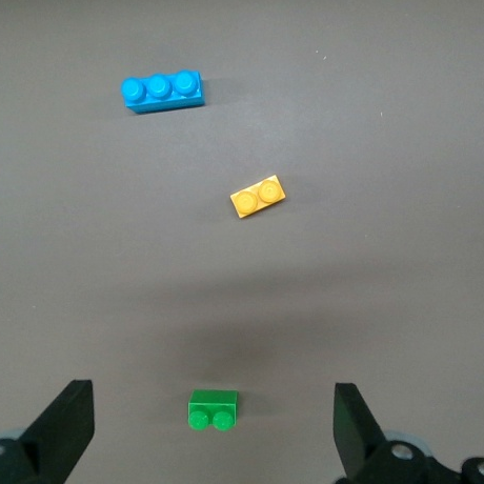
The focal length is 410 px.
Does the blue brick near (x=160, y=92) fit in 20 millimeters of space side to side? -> No.
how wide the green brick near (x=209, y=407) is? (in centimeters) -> About 6.1 centimeters.
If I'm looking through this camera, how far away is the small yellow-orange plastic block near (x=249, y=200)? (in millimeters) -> About 495 millimeters.
